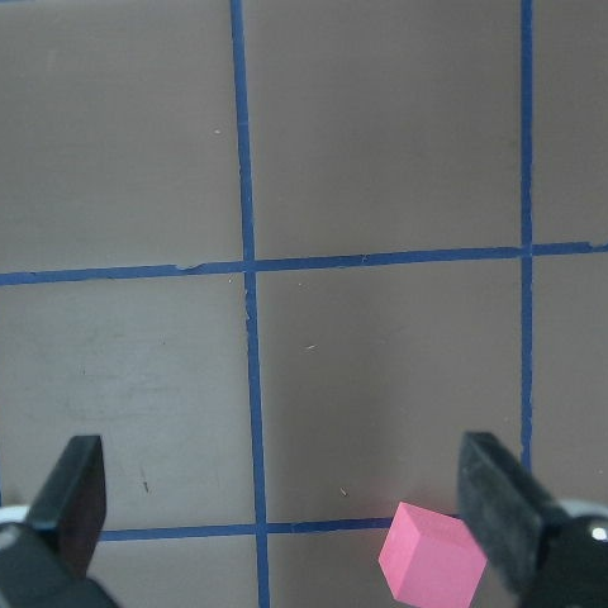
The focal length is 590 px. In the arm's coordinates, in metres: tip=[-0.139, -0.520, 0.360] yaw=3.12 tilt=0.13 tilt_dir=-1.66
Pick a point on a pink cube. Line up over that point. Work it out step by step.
Pink cube: pixel (432, 560)
Going straight down, the gripper lands at: (257, 315)
Gap right in the picture: about 0.131 m
Gap up in the picture: about -0.187 m
Picture right, in the arm's axes = (cos(yaw), sin(yaw)) = (cos(3.12), sin(3.12)) = (-1.000, 0.022)
Picture up, in the arm's axes = (-sin(yaw), cos(yaw)) = (-0.022, -1.000)
Move = gap right * picture right + gap up * picture up = 0.131 * (-1.000, 0.022) + (-0.187) * (-0.022, -1.000) = (-0.127, 0.190) m
Target = tip + move = (-0.139, -0.520) + (-0.127, 0.190) = (-0.266, -0.330) m
Length of the move = sqrt((-0.127)^2 + 0.190^2) = 0.229 m
Lined up before moving (within 0.02 m)? 0.229 >= 0.02, so no
